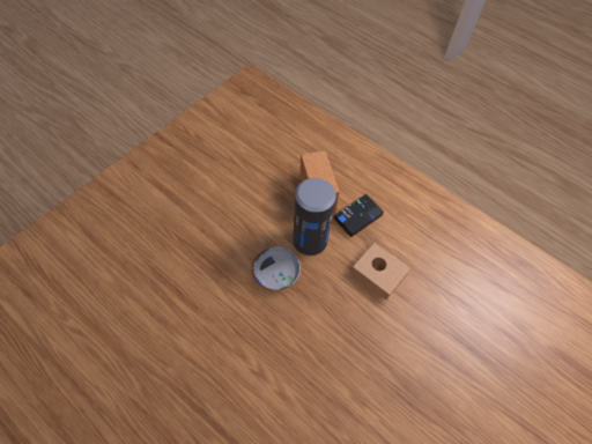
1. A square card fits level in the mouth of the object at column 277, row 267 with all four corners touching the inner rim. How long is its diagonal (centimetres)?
Approximately 6.5 cm
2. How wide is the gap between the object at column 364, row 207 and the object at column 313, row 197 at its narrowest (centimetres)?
Approximately 2.8 cm
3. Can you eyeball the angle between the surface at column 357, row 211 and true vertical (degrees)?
Approximately 90°
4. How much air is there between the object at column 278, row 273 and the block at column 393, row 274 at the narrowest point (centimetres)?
Approximately 7.5 cm
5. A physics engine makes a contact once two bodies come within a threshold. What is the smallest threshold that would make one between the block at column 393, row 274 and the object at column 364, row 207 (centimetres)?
Approximately 3.4 cm
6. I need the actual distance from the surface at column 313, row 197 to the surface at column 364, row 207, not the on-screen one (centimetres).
Approximately 16.2 cm
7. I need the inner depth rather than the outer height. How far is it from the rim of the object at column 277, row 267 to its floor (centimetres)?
Approximately 1.2 cm
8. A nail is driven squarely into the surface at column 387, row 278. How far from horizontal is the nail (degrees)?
Approximately 90°
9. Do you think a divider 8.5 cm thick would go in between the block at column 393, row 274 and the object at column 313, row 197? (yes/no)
No
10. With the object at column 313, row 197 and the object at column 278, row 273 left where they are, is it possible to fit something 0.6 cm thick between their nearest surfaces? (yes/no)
Yes
